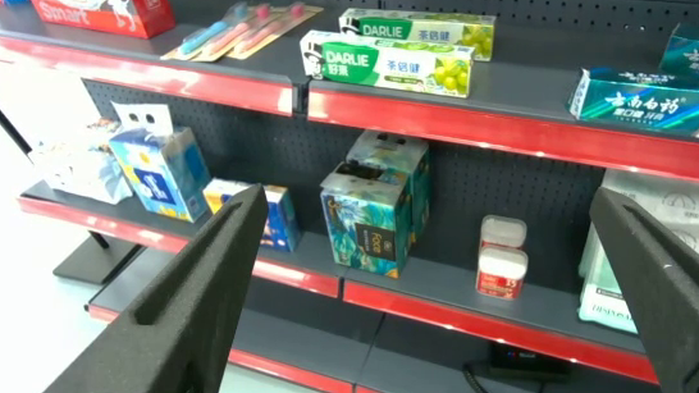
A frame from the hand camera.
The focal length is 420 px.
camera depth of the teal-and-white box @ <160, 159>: 77 centimetres
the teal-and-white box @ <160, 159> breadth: 15 centimetres
